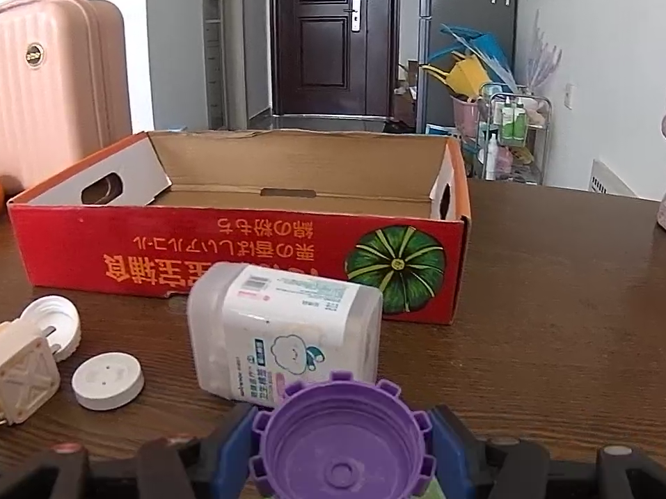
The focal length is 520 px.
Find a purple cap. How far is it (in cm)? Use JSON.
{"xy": [340, 464], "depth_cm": 13.5}
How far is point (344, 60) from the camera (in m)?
4.34
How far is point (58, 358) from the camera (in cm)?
26.9
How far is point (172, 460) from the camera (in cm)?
8.9
